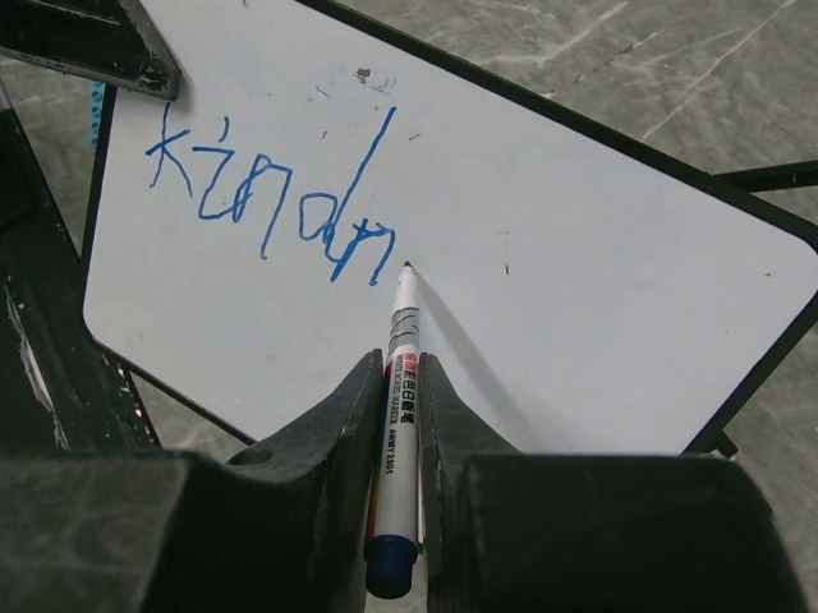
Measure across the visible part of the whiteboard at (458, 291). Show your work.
True span ≈ 28.3 cm
Opposite edges: (108, 154), (727, 397)
Apparent span = √((727 − 108)² + (397 − 154)²) = 665 px
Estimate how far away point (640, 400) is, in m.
0.185
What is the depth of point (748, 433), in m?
0.363
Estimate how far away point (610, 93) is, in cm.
43.0
